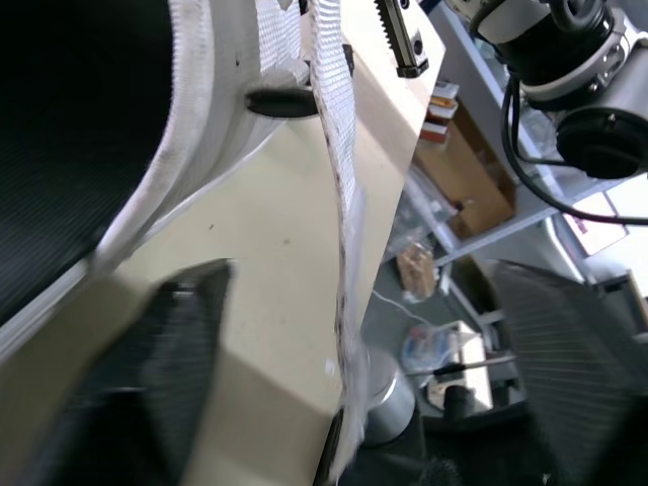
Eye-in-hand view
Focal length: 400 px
Question: If I'm looking through this camera, how far away is the spot at (154, 292)? Give it in metres.
Answer: The depth is 0.074 m.

Question: Given the spot at (219, 453) and the spot at (521, 66), return the one closer to the camera.
Answer: The spot at (219, 453) is in front.

Question: Can you tell how far the spot at (264, 424) is from the camera? Give it in metres.
Answer: Somewhere near 0.105 m.

Question: Tell me which of the spot at (84, 223) and the spot at (374, 152) sits nearer to the lens.
Answer: The spot at (84, 223), by the look of it.

Question: Where along the depth axis is the spot at (138, 205), counting from the camera? Give it in metres.
Answer: Somewhere near 0.067 m.

Question: What's the distance between the spot at (138, 205) and the spot at (84, 223)? Give it in metres.
Answer: That's roughly 0.016 m.

